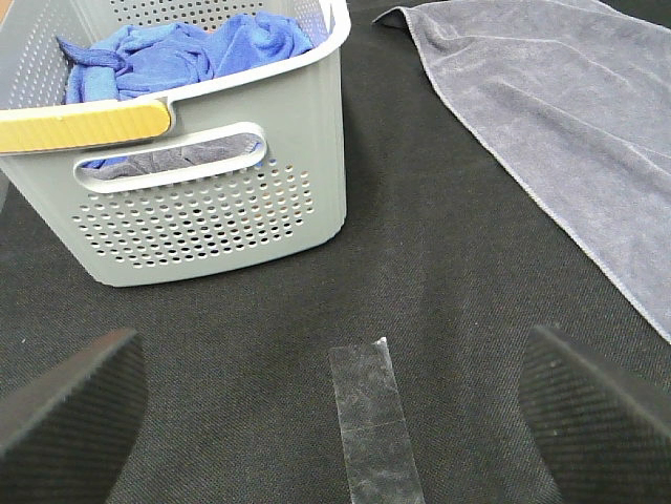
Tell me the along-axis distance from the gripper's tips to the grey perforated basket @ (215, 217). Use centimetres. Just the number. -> 26.4
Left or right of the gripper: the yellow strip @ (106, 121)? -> left
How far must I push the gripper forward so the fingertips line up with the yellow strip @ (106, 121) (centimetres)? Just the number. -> 19.5
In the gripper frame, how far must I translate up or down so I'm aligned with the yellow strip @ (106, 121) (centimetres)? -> up by 2.5
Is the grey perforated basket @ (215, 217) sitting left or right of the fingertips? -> left
